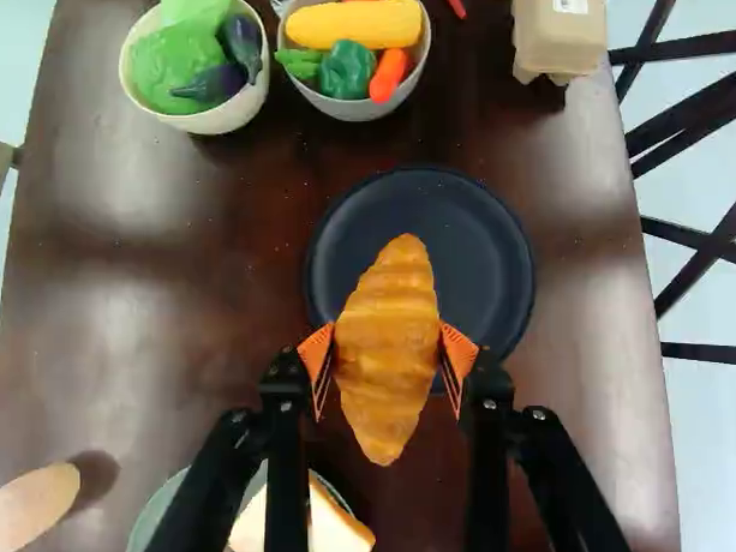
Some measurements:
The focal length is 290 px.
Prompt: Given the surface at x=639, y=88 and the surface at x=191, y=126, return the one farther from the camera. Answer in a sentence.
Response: Of the surface at x=639, y=88 and the surface at x=191, y=126, the one farther from the camera is the surface at x=639, y=88.

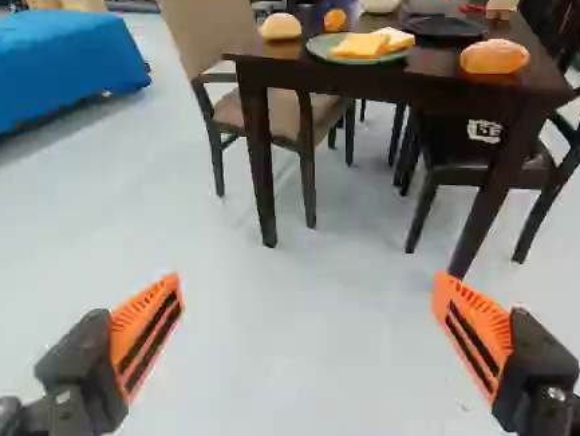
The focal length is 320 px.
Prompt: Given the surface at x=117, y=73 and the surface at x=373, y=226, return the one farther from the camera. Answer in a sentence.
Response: Of the surface at x=117, y=73 and the surface at x=373, y=226, the one farther from the camera is the surface at x=117, y=73.

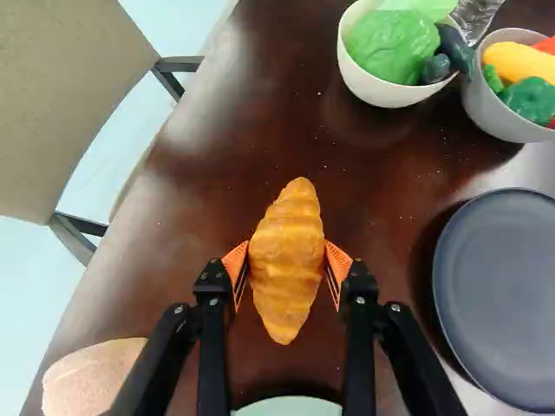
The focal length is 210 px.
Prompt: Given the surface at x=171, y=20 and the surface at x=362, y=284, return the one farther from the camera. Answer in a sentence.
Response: Of the surface at x=171, y=20 and the surface at x=362, y=284, the one farther from the camera is the surface at x=171, y=20.

